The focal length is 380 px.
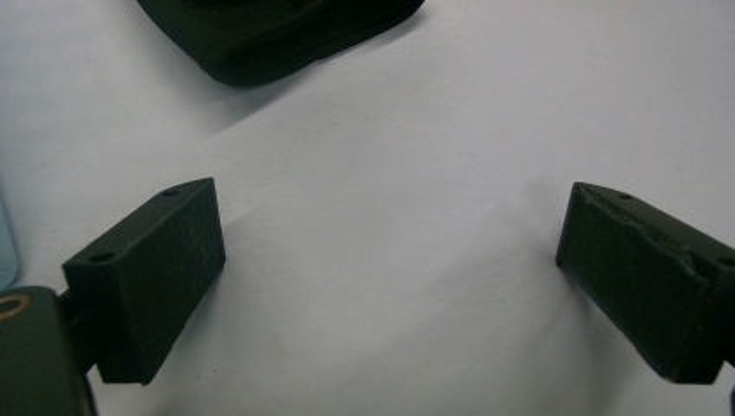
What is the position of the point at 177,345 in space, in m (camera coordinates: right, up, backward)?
(-0.044, -0.033, -0.088)

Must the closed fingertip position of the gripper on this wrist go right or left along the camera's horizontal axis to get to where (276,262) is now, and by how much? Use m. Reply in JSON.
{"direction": "left", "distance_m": 0.034}

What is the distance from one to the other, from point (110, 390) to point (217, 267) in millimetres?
34

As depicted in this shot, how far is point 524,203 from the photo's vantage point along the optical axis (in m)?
0.109

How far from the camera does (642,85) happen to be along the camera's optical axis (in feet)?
0.430

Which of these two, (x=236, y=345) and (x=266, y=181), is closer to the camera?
(x=236, y=345)

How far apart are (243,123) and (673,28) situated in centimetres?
16.4

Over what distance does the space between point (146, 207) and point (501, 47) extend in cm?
12.7

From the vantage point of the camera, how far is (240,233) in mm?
101

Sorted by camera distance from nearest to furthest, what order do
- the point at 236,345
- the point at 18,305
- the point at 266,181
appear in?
the point at 18,305
the point at 236,345
the point at 266,181

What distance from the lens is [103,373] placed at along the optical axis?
61mm

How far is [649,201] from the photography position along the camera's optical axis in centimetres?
11.1

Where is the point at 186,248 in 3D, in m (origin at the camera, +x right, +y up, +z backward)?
(-0.036, -0.008, -0.075)

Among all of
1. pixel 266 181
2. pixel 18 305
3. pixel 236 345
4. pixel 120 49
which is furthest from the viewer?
pixel 120 49

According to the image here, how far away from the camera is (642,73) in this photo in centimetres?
13.3

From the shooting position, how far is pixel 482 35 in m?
0.140

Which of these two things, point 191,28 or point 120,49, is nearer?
point 191,28

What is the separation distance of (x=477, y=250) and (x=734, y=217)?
0.258 feet

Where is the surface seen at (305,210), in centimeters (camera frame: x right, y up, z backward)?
(-1.7, -0.1, -10.5)

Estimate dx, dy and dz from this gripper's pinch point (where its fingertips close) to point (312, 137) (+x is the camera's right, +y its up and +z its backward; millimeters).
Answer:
(-27, 28, -4)

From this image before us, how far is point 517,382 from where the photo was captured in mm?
87

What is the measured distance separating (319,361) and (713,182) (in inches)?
5.05

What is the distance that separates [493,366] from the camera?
8.9 centimetres

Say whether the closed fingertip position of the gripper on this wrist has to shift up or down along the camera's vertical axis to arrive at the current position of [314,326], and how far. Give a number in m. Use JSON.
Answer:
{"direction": "down", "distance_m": 0.022}

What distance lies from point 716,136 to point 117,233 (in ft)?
0.561

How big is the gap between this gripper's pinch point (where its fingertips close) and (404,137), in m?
0.029
